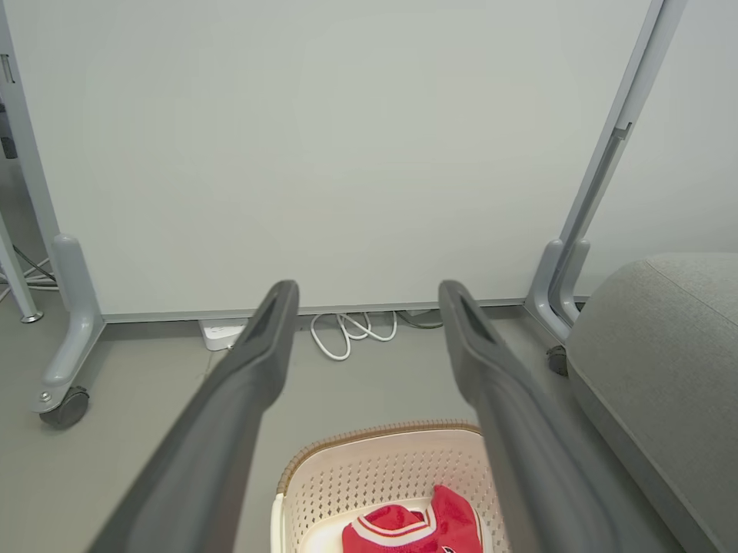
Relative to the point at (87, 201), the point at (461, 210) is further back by 145 mm.
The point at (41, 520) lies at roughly 477 mm from the camera.
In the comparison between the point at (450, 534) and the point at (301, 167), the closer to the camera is the point at (450, 534).
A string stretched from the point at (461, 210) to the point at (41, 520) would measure 791 mm.
